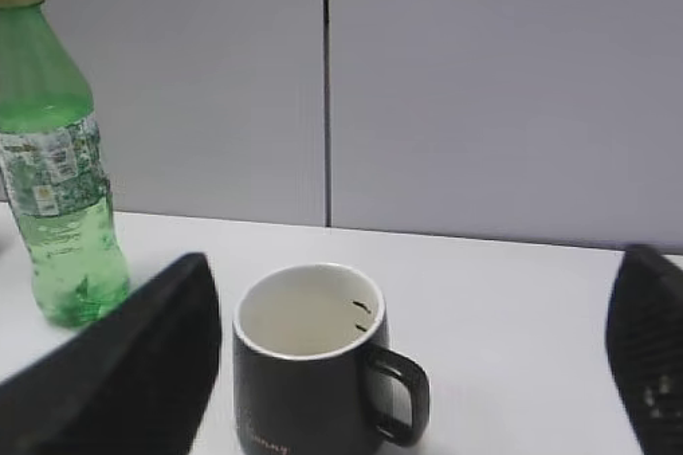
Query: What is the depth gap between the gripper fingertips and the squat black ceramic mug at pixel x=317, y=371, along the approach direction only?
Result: Estimated 14.8 centimeters.
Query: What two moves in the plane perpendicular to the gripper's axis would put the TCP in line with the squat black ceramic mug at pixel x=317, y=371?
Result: Move 4.6 centimeters to the left and 14.5 centimeters down.
